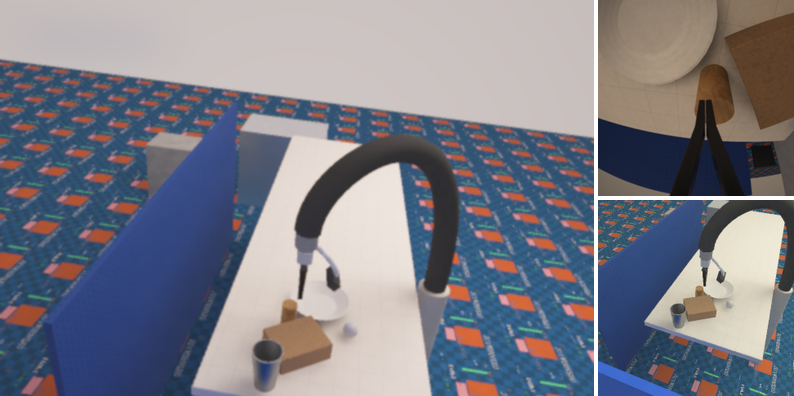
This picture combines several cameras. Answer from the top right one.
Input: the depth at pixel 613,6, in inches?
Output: The z-distance from the camera to pixel 613,6 is 4.0 inches.
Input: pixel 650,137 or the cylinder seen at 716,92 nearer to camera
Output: Pixel 650,137 and the cylinder seen at 716,92 differ in depth, and the closer of them is the cylinder seen at 716,92.
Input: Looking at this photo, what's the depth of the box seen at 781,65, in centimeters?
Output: In this image, the depth of the box seen at 781,65 is roughly 9.4 centimeters.
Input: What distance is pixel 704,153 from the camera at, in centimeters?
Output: Seen from the camera, pixel 704,153 lies at a depth of 55.1 centimeters.
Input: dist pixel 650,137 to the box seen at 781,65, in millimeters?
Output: Measured in 3D, the distance from pixel 650,137 to the box seen at 781,65 is 644 millimeters.
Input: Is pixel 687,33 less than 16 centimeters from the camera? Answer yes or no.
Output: yes
